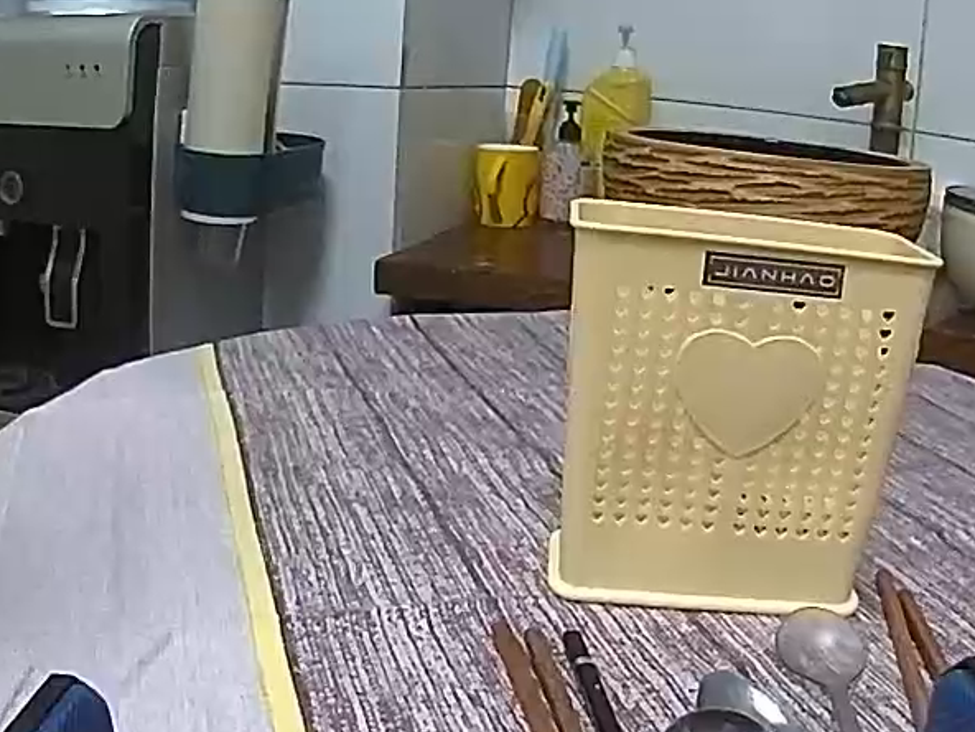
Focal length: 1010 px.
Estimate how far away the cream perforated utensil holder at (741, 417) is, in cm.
39.7
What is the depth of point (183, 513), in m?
0.443
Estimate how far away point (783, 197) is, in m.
0.965
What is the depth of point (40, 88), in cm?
85.6
